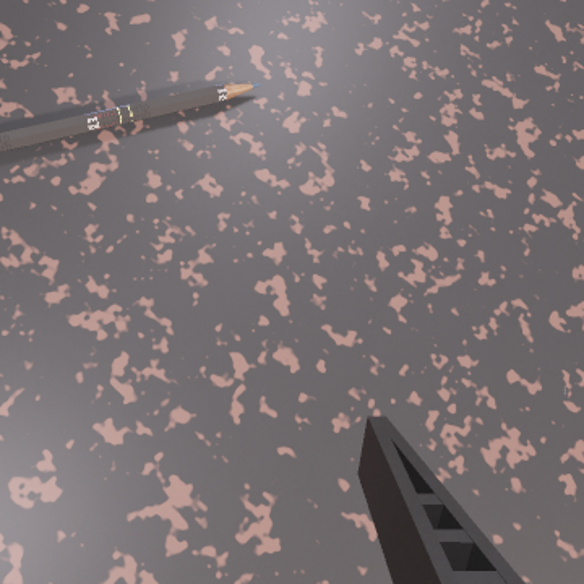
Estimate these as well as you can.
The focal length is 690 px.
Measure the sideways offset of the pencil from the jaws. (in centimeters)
My estimate is 4.0 cm to the left.
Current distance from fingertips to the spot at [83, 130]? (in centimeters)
Estimated at 17.3 cm.
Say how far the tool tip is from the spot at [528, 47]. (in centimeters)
Looks like 30.8 cm.
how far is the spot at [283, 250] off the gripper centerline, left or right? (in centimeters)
About 4.5 cm to the right.
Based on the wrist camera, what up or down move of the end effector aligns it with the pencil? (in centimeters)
Around 2.7 cm up, I think.
